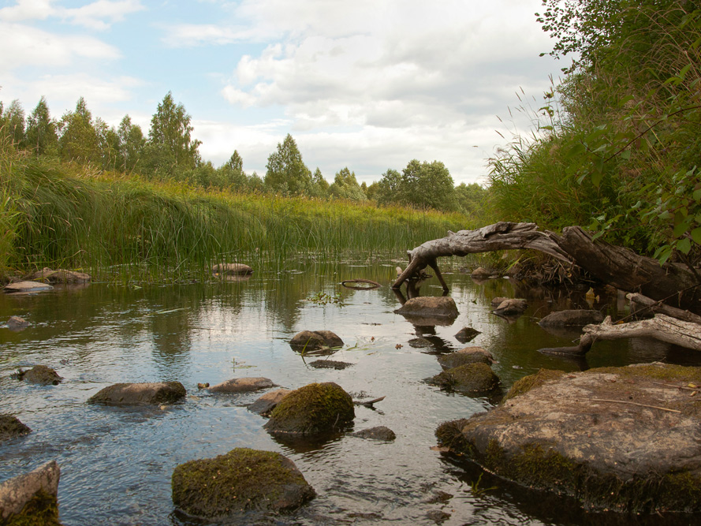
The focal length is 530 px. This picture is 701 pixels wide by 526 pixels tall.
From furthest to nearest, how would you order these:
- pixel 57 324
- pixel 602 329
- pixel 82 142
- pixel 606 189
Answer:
pixel 82 142, pixel 606 189, pixel 57 324, pixel 602 329

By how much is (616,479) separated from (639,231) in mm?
4623

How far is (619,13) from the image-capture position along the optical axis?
816 centimetres

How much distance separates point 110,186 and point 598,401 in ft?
33.6

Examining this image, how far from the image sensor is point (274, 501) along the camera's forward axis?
2164 millimetres

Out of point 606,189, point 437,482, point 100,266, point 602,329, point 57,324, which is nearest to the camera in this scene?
point 437,482

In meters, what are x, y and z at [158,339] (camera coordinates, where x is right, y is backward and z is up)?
(-1.86, -5.16, -0.74)

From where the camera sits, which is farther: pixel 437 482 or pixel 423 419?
pixel 423 419

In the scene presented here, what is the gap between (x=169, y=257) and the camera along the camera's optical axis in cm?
1027

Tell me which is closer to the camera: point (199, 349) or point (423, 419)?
point (423, 419)

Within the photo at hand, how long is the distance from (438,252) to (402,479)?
6126 mm

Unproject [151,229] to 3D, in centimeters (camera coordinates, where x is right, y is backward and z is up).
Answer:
(-367, -981, 62)

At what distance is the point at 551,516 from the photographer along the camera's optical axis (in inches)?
85.4

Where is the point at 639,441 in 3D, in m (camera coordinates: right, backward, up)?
(1.29, -2.37, -0.79)

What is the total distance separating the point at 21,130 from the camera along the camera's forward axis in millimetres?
36235

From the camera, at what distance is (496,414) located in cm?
287

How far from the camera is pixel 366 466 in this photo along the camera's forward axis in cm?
255

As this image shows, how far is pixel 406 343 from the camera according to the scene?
16.8 ft

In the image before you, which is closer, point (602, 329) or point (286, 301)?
point (602, 329)

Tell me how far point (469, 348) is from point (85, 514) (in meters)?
3.09

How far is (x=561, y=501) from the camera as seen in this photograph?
2288 millimetres

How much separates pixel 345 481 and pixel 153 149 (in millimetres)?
50276

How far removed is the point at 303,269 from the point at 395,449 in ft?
34.2
